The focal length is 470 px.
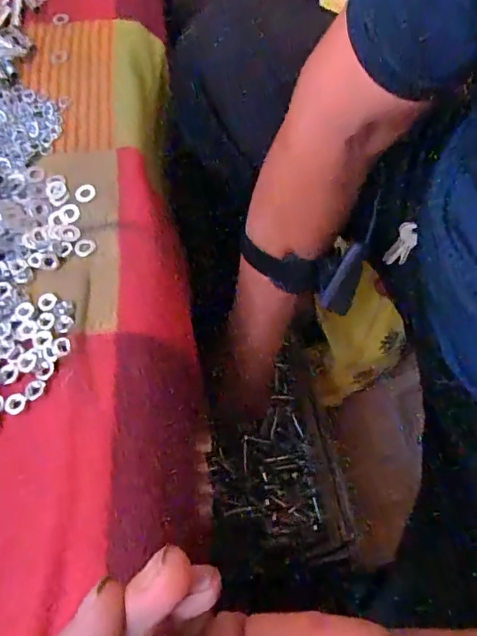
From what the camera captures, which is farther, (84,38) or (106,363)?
(84,38)

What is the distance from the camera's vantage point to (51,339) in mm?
325

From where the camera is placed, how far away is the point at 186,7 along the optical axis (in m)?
0.69

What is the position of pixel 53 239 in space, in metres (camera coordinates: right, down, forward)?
(-0.143, -0.061, 0.366)

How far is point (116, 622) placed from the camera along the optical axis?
15.9cm

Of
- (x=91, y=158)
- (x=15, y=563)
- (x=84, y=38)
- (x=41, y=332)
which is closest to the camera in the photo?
(x=15, y=563)

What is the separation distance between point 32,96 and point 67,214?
5.42 inches

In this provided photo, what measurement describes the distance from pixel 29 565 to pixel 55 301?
0.554 ft

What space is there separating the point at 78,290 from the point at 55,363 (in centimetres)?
5.8

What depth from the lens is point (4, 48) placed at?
0.45 m

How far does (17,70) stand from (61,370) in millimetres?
306

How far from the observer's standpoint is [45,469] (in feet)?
0.98

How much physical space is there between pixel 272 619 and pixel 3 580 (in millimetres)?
168

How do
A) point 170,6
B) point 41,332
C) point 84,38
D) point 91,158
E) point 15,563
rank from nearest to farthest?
point 15,563, point 41,332, point 91,158, point 84,38, point 170,6

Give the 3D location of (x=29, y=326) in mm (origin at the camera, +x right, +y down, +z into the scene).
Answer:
(-145, 6, 329)

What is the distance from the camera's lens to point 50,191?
0.39 m

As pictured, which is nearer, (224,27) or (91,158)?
(91,158)

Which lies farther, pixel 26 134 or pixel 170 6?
pixel 170 6

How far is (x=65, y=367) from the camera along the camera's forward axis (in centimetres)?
31.7

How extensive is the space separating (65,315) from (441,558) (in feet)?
1.04

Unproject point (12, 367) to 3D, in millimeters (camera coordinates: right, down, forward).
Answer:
(-152, 33, 318)

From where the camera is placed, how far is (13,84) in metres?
0.43

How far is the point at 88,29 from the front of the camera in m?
0.47
